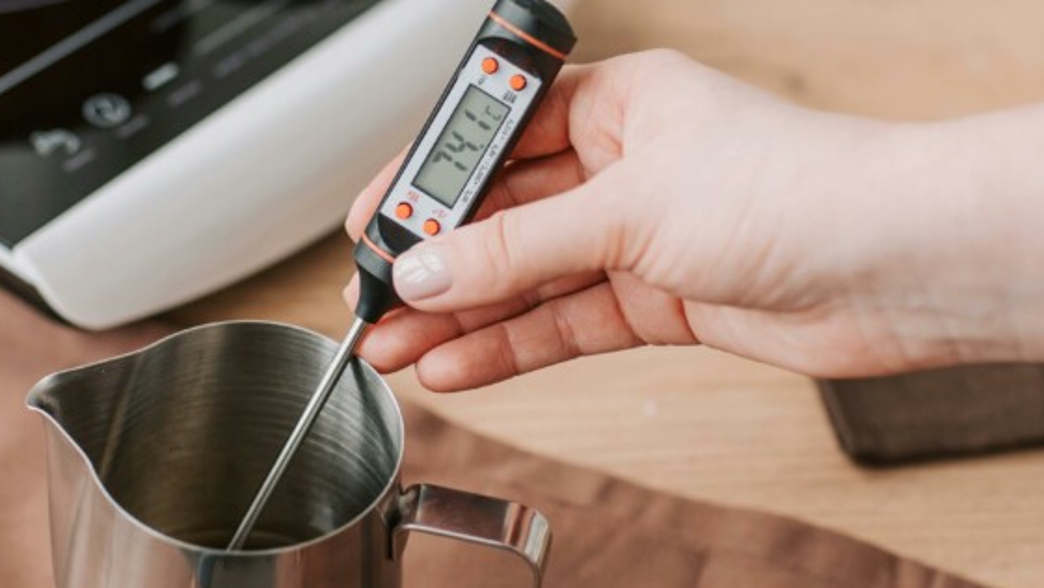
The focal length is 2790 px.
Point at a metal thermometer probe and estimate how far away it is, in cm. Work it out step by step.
Position in the image: (441, 175)
Opposite edges: (226, 546), (544, 2)
Apparent size = sqrt((544 - 226)^2 + (546 - 2)^2) = 630 px
Real size ≈ 17.0 cm
Distance = focal length * real size / apparent size = 2790 * 17.0 / 630 = 75.3 cm
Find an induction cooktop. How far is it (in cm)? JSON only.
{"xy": [36, 41], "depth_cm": 91.7}
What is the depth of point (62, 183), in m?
0.858
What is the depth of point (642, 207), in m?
0.738
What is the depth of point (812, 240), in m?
0.730
